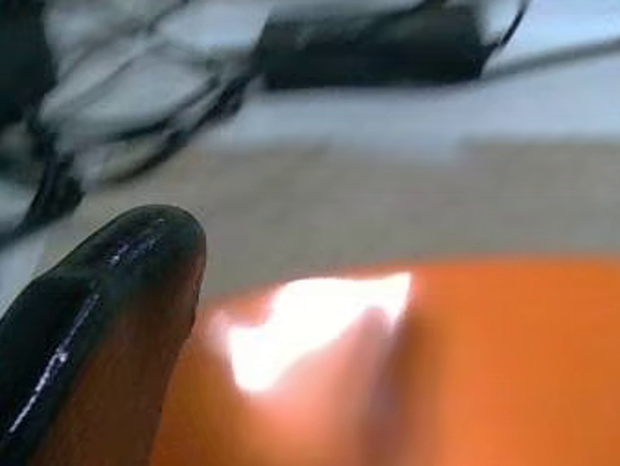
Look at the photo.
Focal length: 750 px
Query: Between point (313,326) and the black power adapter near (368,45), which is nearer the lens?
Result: Should be point (313,326).
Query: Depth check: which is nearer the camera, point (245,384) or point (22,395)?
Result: Point (22,395).
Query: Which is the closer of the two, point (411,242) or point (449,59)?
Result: Point (411,242) sits closer.
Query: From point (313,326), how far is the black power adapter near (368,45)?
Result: It comes to 0.266 metres.
